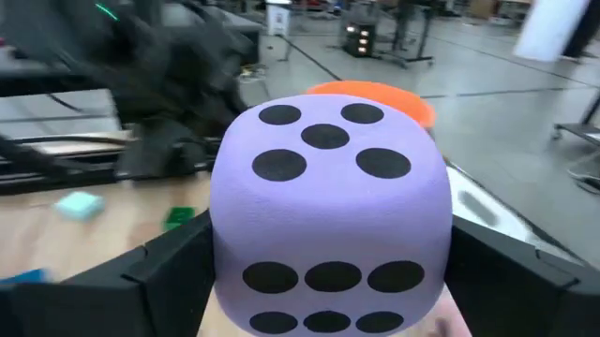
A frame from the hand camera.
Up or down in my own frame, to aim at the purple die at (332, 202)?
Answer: up
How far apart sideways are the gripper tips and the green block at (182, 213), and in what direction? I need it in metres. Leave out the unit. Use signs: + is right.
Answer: -0.159
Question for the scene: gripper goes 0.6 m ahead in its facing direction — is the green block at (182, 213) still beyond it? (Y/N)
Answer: N
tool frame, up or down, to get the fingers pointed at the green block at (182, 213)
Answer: down
